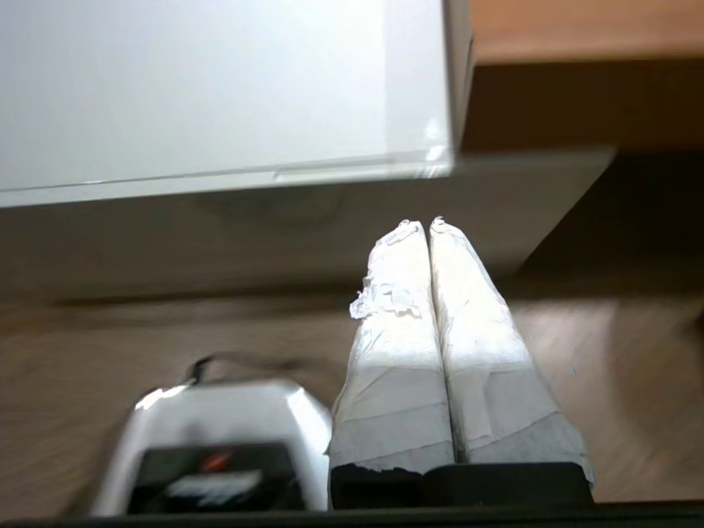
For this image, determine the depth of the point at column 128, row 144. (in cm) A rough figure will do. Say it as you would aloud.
fifty-two centimetres
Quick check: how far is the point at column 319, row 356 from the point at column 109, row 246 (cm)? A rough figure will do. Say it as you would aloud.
forty-eight centimetres
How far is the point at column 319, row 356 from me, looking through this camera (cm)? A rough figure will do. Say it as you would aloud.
one hundred two centimetres
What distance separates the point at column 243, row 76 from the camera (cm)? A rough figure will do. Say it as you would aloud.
fifty-two centimetres
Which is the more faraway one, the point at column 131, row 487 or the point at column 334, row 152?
the point at column 131, row 487
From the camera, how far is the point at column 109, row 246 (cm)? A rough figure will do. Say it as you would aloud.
seventy centimetres
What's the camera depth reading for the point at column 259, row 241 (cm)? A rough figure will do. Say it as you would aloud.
sixty-nine centimetres
